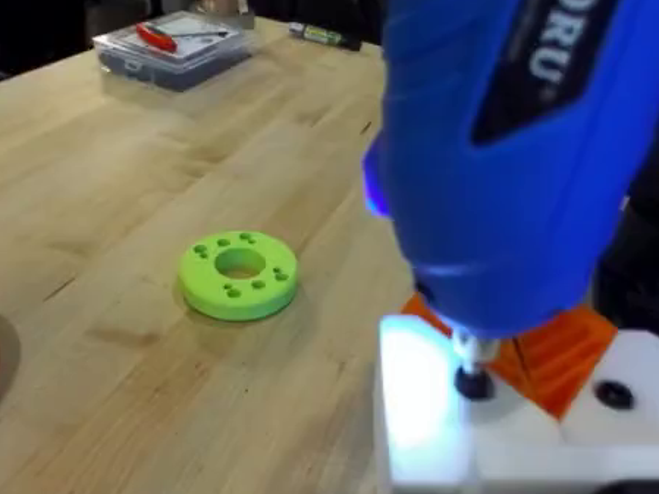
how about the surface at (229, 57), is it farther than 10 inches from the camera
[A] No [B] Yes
B
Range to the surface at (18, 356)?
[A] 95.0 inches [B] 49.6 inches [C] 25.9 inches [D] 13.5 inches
D
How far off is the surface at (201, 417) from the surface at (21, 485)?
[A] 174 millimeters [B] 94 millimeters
B
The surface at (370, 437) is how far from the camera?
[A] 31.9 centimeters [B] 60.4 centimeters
A
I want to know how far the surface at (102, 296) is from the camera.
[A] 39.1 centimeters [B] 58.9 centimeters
A
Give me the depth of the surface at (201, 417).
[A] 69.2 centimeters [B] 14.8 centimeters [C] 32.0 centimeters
C
